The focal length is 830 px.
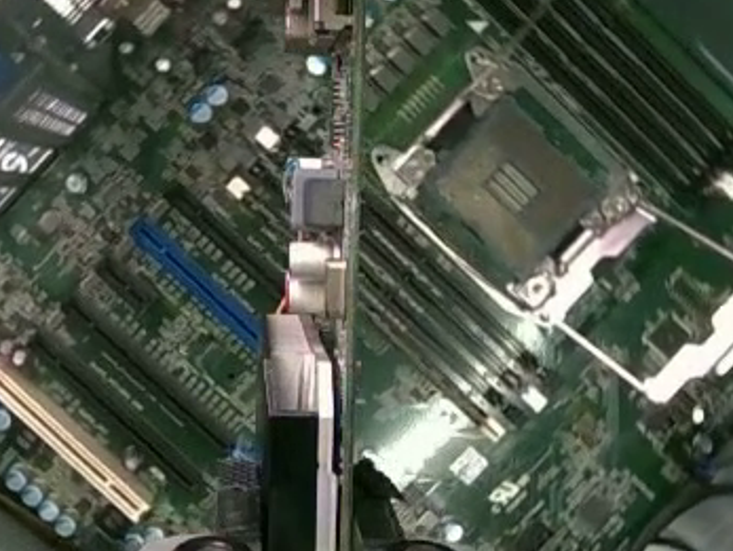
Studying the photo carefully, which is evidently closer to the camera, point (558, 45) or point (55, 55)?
point (55, 55)

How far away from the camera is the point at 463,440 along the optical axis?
1.168 ft

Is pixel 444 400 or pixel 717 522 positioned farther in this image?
pixel 717 522

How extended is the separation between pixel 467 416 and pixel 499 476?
0.029 meters

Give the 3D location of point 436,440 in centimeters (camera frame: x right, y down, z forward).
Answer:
(2.8, 6.8, 35.4)

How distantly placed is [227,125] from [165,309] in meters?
0.079

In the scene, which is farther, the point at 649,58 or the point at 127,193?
the point at 649,58

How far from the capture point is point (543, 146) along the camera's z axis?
1.139 feet

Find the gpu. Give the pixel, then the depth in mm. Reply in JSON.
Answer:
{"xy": [307, 389], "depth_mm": 136}

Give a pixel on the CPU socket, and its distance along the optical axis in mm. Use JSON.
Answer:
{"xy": [527, 212], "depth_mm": 349}

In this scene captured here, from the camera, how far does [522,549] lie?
36.5 cm

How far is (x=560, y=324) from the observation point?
1.111ft

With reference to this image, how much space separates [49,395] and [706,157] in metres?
0.285

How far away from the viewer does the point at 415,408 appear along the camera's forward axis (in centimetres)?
35.2

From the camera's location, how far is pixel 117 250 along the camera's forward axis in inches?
12.91

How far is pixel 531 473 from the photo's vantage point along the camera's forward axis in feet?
1.187

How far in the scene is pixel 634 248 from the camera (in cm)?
35.9

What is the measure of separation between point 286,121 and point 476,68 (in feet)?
0.263

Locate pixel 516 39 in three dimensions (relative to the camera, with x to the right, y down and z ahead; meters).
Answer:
(0.060, -0.096, 0.342)
